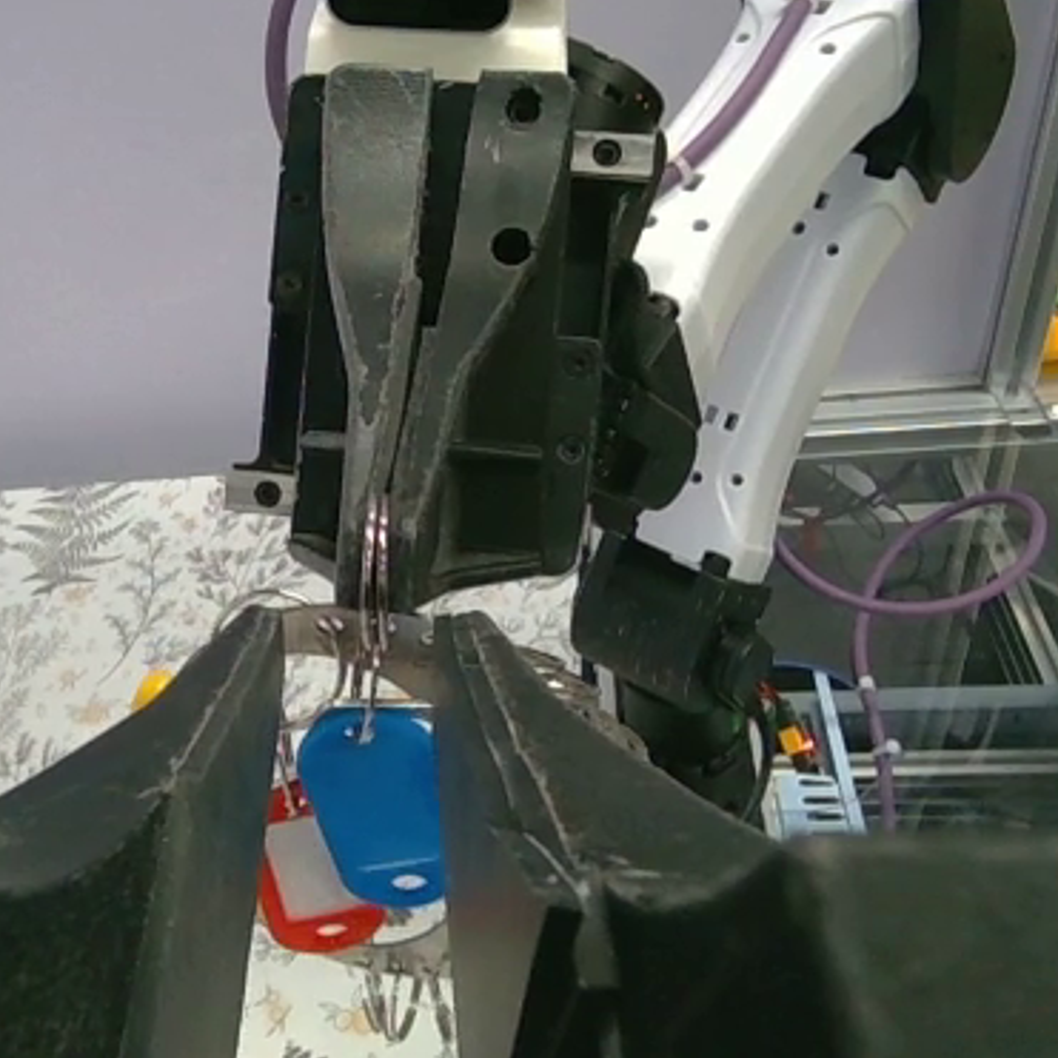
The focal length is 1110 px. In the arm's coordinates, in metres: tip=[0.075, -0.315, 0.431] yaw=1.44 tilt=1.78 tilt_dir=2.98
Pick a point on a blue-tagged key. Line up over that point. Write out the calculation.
Blue-tagged key: pixel (375, 794)
Going straight down, the gripper lands at: (369, 721)
Error right in the image: about 0.000 m
Error up in the image: about -0.005 m
Image right, in the arm's axes = (cos(yaw), sin(yaw)) = (cos(1.44), sin(1.44)) = (0.130, 0.991)
Image up, in the arm's axes = (-sin(yaw), cos(yaw)) = (-0.991, 0.130)
Move = error right * image right + error up * image up = 0.000 * (0.130, 0.991) + (-0.005) * (-0.991, 0.130) = (0.005, -0.001) m
New position = tip + move = (0.075, -0.315) + (0.005, -0.001) = (0.080, -0.316) m
Length of the move = sqrt(0.005^2 + (-0.001)^2) = 0.005 m
Lined up already (within 0.02 m)? 0.005 < 0.02, so yes
